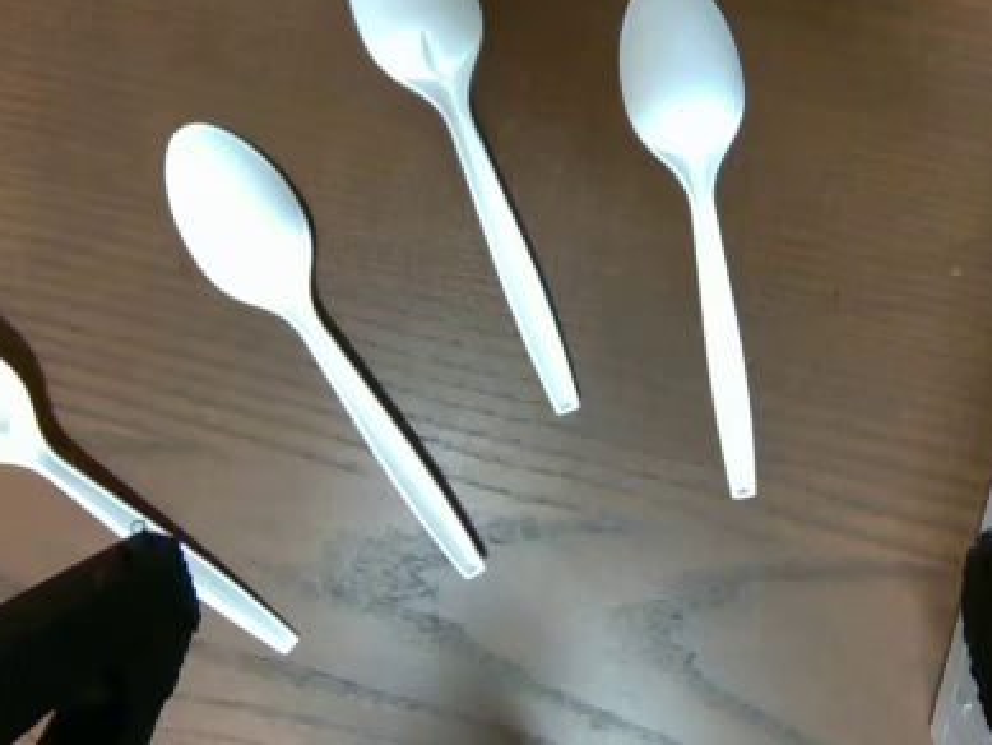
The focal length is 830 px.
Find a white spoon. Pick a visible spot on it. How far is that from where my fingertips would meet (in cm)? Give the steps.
Where the fingertips would meet: pixel (558, 580), depth ~ 9.5 cm
White spoon: pixel (235, 207), depth ~ 25.7 cm
Forward = object depth - fingertip depth = 25.7 - 9.5 = 16.2 cm
Right of the fingertips ~ -10.2 cm
Down from the fingertips ~ -5.8 cm
Straight-line distance = sqrt(forward**2 + right**2 + down**2) = sqrt(16.2**2 + (-10.2)**2 + (-5.8)**2) = 20.0 cm
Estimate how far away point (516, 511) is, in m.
0.273
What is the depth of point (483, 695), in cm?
28.0
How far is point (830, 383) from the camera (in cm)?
27.0
